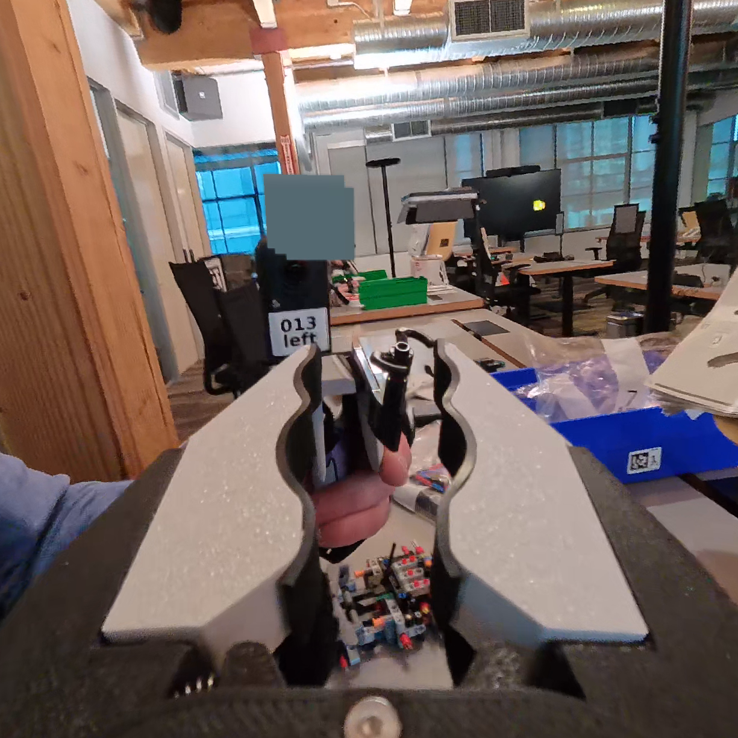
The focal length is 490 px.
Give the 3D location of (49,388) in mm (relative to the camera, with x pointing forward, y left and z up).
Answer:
(671, 434, -31)

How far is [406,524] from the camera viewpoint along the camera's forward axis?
1.811 ft

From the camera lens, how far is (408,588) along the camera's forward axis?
398 millimetres

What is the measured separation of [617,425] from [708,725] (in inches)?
21.67

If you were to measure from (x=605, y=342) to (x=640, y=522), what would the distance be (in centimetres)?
55.8

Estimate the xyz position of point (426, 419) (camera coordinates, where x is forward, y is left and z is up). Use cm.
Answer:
(83.3, -10.1, -9.0)

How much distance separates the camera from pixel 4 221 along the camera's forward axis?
620 mm

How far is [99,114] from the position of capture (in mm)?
4029

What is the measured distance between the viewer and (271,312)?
32.3 cm

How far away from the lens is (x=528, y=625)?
61 millimetres

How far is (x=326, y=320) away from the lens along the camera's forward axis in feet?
1.104

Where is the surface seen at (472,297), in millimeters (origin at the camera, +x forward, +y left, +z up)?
(2051, -439, 291)

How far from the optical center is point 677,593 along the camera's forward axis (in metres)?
0.065

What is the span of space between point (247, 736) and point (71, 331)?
28.39 inches

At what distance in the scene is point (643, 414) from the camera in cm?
54.0
